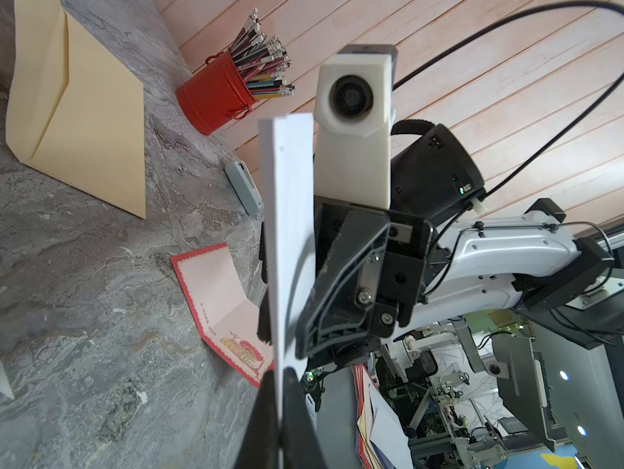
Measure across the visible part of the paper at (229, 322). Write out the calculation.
Real size ≈ 15.9 cm
Opposite edges: (200, 249), (254, 385)
Size in pixels = sqrt((254 - 200)^2 + (385 - 249)^2) = 146 px
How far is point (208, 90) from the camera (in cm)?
47.0
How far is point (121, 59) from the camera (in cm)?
38.2
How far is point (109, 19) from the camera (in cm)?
39.5
